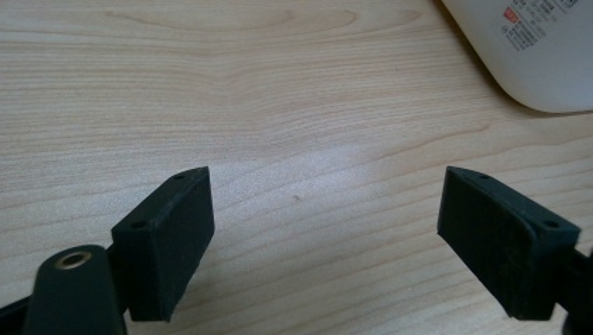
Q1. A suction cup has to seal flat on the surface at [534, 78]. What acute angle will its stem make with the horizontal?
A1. 2°

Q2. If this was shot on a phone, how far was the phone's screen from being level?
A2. 29°

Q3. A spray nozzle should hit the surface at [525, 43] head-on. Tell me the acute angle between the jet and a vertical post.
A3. 86°

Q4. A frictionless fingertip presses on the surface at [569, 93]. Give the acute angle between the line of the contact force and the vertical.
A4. 90°

